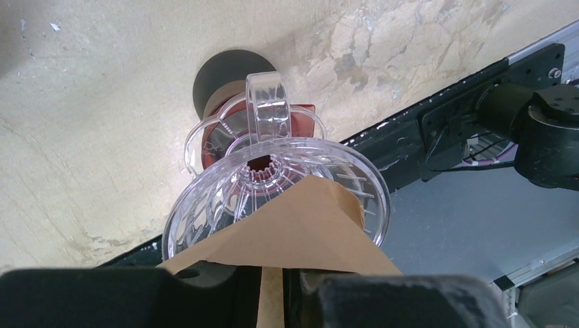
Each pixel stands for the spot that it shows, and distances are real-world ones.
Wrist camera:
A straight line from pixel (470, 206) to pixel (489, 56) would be 24.9 centimeters long.
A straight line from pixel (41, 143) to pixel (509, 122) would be 49.2 centimeters long.
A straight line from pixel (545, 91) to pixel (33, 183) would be 53.8 centimeters long.
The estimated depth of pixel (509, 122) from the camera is 32.9 centimeters.
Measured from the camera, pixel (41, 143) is 28.1 centimeters away.
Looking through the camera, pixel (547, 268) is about 67.5 centimeters away.
